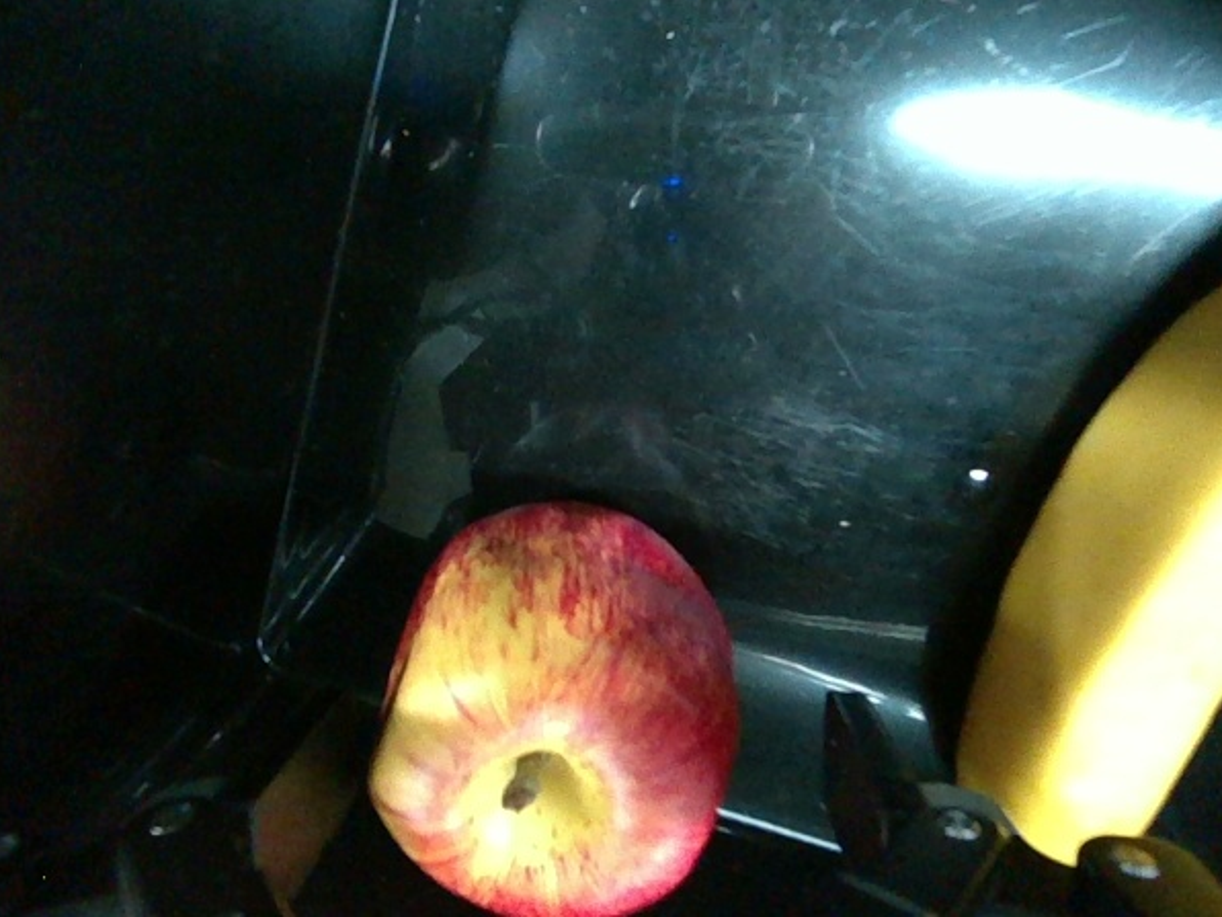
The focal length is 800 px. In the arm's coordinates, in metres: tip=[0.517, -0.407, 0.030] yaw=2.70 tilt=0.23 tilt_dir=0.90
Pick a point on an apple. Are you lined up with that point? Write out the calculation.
Apple: pixel (548, 774)
Spot straight below the gripper: (590, 733)
Gap right in the picture ≈ -0.003 m
Gap up in the picture ≈ 0.016 m, after correcting for the viewing angle (in raw pixels, the point is below the landing spot)
Picture right, in the arm's axes = (cos(yaw), sin(yaw)) = (cos(2.70), sin(2.70)) = (-0.904, 0.427)
Picture up, in the arm's axes = (-sin(yaw), cos(yaw)) = (-0.427, -0.904)
Move = gap right × picture right + gap up × picture up = -0.003 × (-0.904, 0.427) + 0.016 × (-0.427, -0.904) = (-0.004, -0.016) m
Goal = tip + move = (0.517, -0.407) + (-0.004, -0.016) = (0.513, -0.423) m
Length of the move = √((-0.004)² + (-0.016)²) = 0.016 m
Lined up (within 0.02 m)? 0.016 < 0.02, so yes
